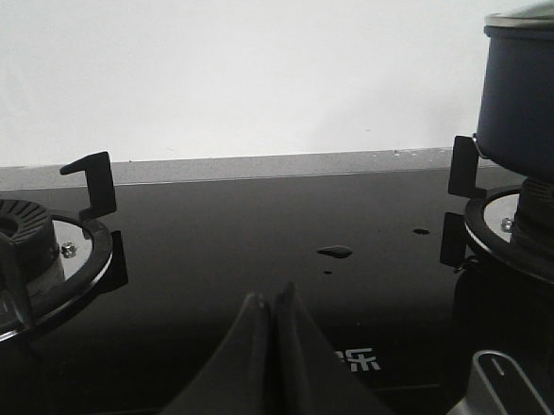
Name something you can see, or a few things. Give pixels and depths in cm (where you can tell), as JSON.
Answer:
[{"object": "glass lid", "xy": [534, 15]}, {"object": "pot", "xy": [527, 102], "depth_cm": 27.3}]

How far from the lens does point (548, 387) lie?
21.9cm

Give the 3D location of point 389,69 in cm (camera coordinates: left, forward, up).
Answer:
(-12.6, 52.3, 15.6)

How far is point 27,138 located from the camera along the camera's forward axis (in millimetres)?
517

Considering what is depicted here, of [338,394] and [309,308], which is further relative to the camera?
[309,308]

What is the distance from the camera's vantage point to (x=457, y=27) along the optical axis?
51.3 centimetres

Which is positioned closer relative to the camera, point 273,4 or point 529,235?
point 529,235

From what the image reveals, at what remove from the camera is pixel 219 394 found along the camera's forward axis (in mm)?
72

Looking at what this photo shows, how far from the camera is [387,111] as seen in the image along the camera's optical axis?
1.780 ft

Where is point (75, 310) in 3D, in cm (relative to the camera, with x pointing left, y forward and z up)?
(11.8, 27.7, -6.1)

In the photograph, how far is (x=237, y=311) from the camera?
278 mm

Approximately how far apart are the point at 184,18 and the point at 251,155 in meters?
0.165

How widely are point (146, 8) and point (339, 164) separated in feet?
0.855

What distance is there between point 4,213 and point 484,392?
0.309 m

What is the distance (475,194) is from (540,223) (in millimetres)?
73

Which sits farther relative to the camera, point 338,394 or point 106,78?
point 106,78

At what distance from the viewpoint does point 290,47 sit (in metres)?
0.505

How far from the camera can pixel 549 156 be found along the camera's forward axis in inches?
10.49
